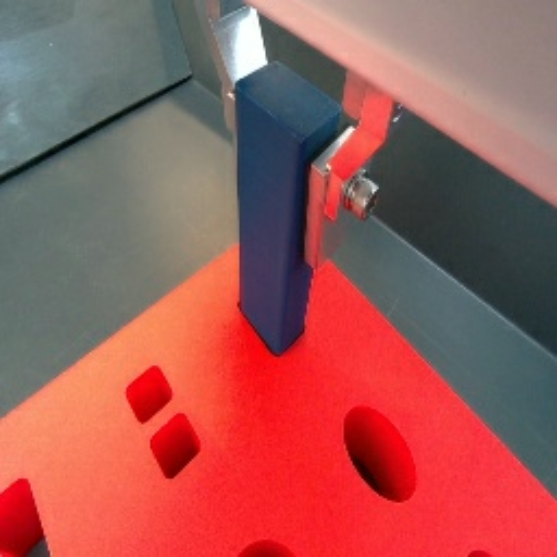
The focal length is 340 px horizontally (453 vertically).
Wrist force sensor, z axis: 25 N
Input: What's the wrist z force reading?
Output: 25 N
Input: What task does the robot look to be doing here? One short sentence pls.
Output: It seems to be inserting a peg into a hole in a board, or pulling it out.
Input: Distance from pixel x=368, y=149 to the red slab at x=240, y=447? Roughly is fine.
Output: 11 centimetres
Input: From the camera, how far is the red slab at x=240, y=447? Roughly is fine.
Output: 16 centimetres
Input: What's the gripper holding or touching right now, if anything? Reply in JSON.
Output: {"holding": "blue rectangular block"}
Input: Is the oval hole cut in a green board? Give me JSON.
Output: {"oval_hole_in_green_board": false, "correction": "the board is red"}
